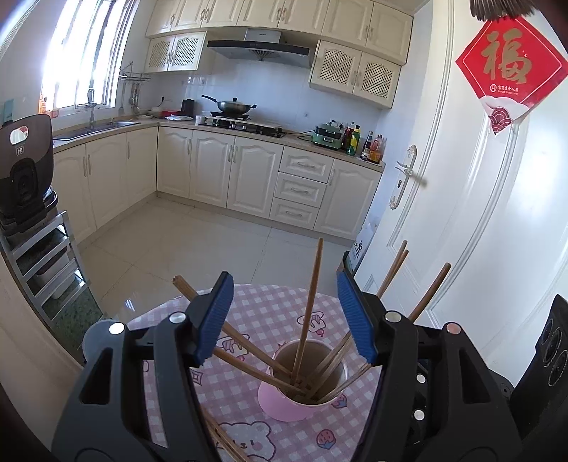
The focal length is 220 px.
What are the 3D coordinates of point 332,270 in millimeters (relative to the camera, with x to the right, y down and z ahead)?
(350, 384, 1596)

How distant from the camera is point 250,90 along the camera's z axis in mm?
1915

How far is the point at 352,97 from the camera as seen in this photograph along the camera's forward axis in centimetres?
176.2

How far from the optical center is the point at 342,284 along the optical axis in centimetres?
11.1

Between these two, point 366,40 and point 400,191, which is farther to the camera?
point 366,40

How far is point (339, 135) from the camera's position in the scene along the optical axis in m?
1.682

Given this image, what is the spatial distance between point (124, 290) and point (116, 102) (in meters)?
1.820

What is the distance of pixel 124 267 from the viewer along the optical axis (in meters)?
1.120

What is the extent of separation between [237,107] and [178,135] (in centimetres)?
58.8

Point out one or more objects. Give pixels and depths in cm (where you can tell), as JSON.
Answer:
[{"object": "checked worktop", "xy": [270, 313], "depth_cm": 34.9}, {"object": "pink cup", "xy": [302, 398], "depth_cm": 16.6}, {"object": "upright chopstick", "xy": [308, 313]}]

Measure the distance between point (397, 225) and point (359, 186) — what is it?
3.426ft

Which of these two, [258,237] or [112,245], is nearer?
[112,245]

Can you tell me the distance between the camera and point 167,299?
1052mm

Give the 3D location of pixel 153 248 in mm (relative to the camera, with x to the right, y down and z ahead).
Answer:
(-946, 208, 1354)

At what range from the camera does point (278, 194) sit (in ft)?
6.005

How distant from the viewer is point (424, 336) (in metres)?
0.064

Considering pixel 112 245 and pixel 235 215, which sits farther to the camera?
pixel 235 215

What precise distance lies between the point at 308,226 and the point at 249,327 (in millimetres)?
1639
